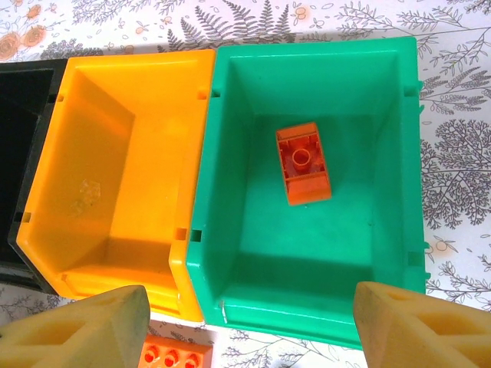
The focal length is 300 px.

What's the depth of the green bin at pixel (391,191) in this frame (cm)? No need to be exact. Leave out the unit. 17
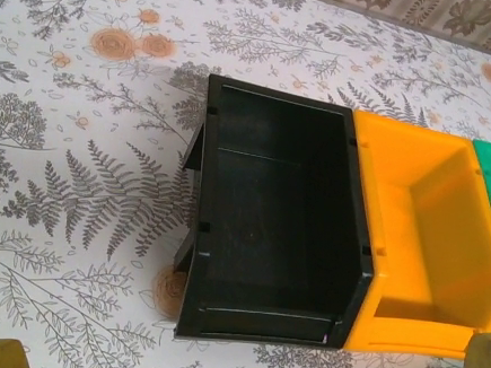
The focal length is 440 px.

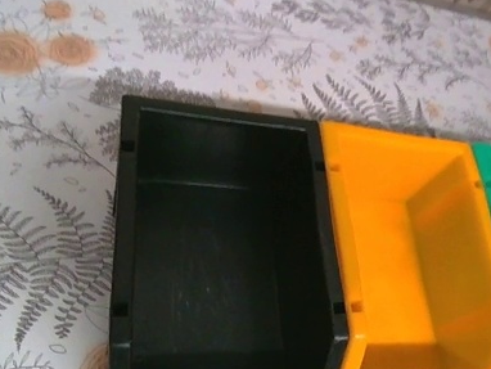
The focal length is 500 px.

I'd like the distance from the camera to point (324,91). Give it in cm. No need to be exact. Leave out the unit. 45
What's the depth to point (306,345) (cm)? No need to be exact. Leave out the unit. 28
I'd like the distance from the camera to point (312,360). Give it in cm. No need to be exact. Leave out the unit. 27
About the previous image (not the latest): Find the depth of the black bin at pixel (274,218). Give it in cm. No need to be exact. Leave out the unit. 37
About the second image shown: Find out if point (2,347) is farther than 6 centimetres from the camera Yes.
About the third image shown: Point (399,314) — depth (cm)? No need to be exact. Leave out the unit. 35
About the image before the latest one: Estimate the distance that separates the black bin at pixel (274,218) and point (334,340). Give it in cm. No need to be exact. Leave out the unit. 11
